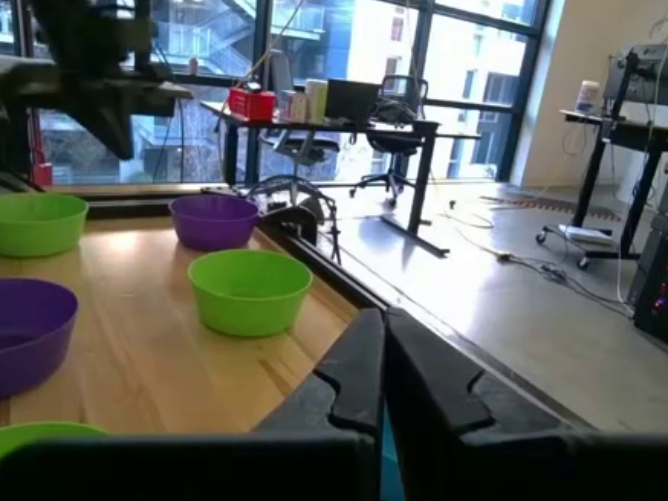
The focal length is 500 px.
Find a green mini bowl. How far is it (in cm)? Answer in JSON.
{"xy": [249, 283], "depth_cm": 52.6}
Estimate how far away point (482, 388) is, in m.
0.07
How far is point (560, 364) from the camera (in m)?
2.19
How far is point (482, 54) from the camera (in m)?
4.79
